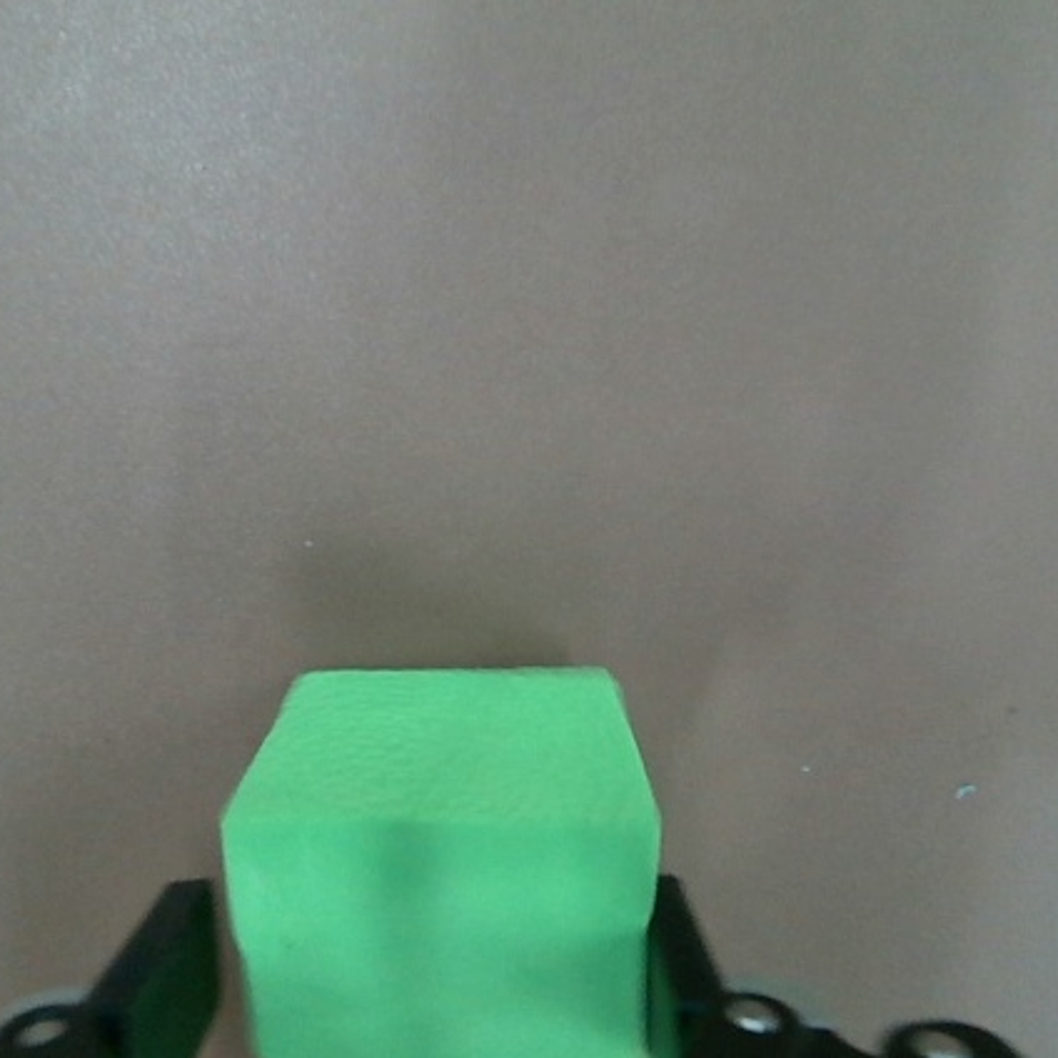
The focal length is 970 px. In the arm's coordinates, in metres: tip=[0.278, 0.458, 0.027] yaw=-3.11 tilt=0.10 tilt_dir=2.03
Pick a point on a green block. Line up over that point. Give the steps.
Green block: pixel (440, 834)
Spot straight below the gripper: (424, 914)
Error right in the picture ~ 0.003 m
Error up in the picture ~ 0.034 m
Picture right, in the arm's axes = (cos(yaw), sin(yaw)) = (cos(-3.11), sin(-3.11)) = (-1.000, -0.032)
Picture up, in the arm's axes = (-sin(yaw), cos(yaw)) = (0.032, -1.000)
Move = error right * picture right + error up * picture up = 0.003 * (-1.000, -0.032) + 0.034 * (0.032, -1.000) = (-0.002, -0.034) m
Target = tip + move = (0.278, 0.458) + (-0.002, -0.034) = (0.276, 0.424) m
Distance to move = sqrt((-0.002)**2 + (-0.034)**2) = 0.034 m
Lined up already (within 0.02 m)? 0.034 >= 0.02, so no
